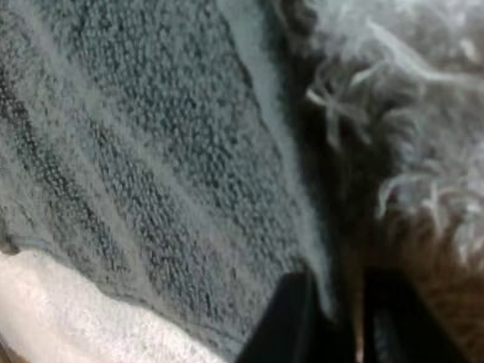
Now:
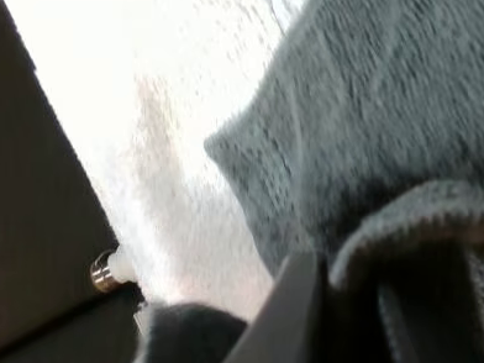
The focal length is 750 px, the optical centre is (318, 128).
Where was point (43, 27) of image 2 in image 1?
out of view
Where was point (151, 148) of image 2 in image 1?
out of view
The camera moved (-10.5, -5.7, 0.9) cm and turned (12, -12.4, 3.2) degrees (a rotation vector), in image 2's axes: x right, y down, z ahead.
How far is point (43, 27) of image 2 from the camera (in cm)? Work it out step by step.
In image 1: out of view, so can't triangulate
Estimated depth ≈ 50.0 cm
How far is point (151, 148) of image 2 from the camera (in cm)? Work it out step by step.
In image 1: out of view, so can't triangulate
Estimated depth ≈ 41.5 cm
